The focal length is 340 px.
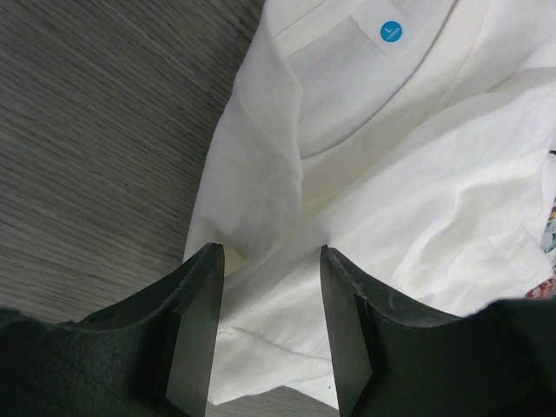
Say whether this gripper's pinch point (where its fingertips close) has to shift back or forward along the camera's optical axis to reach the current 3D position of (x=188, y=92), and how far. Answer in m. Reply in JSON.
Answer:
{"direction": "back", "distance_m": 0.018}

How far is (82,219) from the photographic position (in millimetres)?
139

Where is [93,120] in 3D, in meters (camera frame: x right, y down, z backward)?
(-0.069, -0.033, -0.125)

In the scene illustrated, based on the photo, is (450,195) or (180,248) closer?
(180,248)

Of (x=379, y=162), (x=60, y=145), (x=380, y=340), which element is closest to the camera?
(x=380, y=340)

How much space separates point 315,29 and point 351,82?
27 millimetres

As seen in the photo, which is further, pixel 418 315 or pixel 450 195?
pixel 450 195

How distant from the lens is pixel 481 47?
6.32 inches

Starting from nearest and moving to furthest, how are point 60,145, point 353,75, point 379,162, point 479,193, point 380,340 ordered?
point 380,340 → point 60,145 → point 353,75 → point 379,162 → point 479,193

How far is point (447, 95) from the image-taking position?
16.7 centimetres

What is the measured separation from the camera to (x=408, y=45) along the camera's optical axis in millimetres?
148

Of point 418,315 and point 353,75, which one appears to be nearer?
point 418,315

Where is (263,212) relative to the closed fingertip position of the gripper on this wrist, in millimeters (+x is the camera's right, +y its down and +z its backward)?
(-4, -17, -9)

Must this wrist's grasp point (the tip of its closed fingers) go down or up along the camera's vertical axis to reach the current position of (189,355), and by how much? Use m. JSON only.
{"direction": "down", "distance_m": 0.020}

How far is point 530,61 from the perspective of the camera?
6.75 inches

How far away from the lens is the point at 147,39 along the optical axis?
0.119 metres

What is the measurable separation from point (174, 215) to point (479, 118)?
0.152 metres

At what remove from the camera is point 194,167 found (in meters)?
0.145

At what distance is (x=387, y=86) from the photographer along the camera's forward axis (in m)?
0.154

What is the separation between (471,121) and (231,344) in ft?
0.544

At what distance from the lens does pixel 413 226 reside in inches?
7.34

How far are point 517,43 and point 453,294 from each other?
0.155 m

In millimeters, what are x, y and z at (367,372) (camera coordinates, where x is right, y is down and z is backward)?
(19, 35, -74)

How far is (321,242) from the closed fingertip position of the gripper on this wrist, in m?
0.031

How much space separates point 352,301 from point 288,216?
0.260 feet

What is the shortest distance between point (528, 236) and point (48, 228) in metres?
0.280

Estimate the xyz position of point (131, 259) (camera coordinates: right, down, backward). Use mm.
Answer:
(-67, 22, -154)
